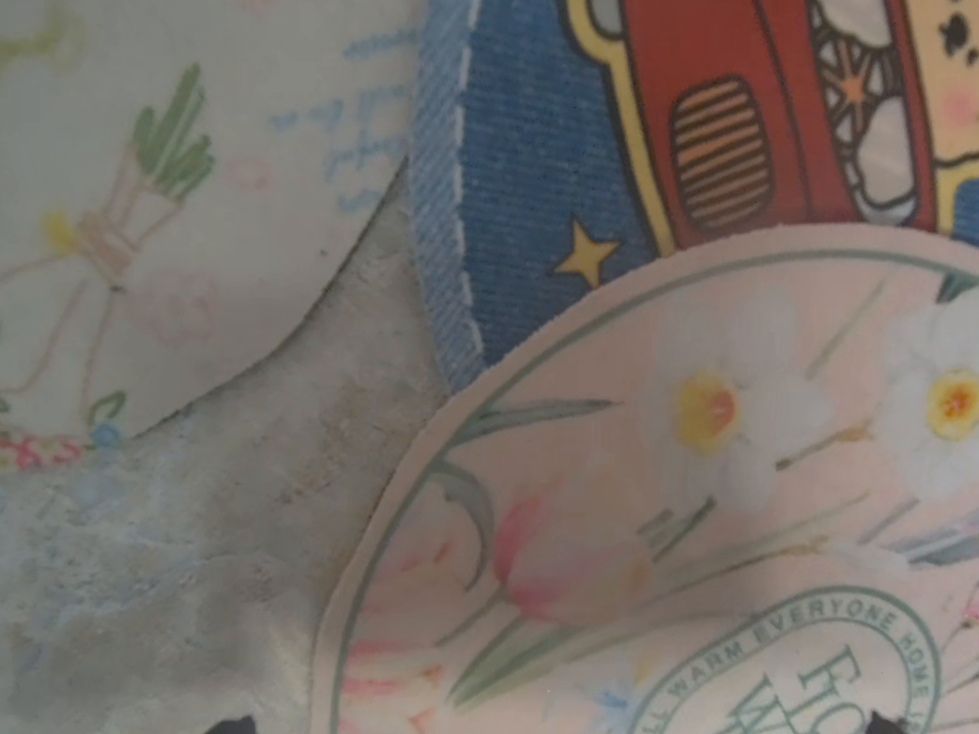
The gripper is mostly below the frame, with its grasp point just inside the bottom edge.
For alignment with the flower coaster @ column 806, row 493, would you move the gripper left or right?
right
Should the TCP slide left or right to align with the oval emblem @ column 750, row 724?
right
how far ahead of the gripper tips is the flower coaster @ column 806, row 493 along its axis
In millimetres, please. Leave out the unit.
30
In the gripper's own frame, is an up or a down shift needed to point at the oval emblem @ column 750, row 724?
down
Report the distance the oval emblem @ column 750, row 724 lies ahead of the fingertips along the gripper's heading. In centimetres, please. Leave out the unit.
1.9
